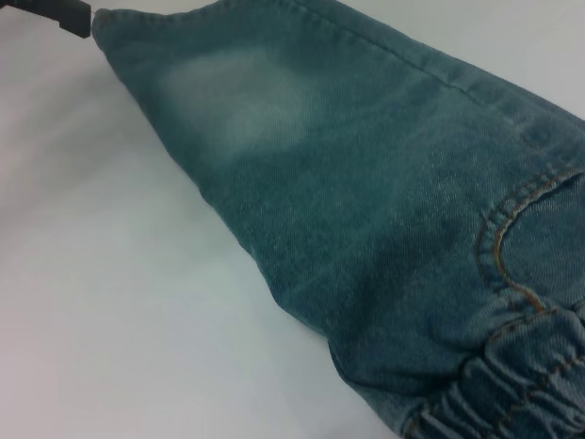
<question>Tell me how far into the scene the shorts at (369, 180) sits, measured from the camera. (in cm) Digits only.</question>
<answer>29.2</answer>
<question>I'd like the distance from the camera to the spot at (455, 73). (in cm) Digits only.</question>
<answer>33.9</answer>
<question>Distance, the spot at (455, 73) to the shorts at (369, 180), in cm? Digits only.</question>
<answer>9.9</answer>
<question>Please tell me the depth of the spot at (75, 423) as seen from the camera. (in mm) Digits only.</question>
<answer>262</answer>
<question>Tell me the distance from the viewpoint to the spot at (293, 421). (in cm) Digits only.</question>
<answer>23.4</answer>
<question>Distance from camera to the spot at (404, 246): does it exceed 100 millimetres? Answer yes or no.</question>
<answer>yes</answer>
